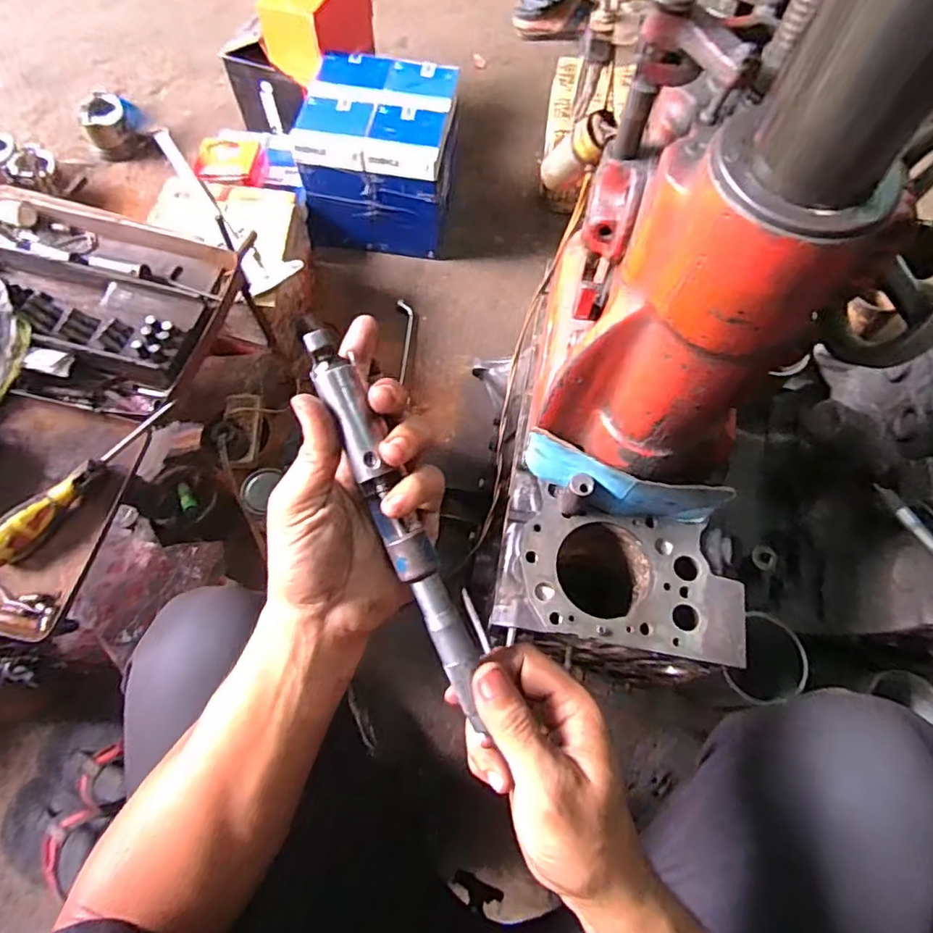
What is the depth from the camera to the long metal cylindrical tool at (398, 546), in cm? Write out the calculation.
Opposite edges: (305, 318), (485, 731)
True size across the line of sight ≈ 22.3 cm
Size in pixels = √((485 - 305)² + (731 - 318)²) = 451 px
Focal length ≈ 580 px
Depth = focal length × true size / size in pixels = 580 × 22.3 / 451 = 28.7 cm
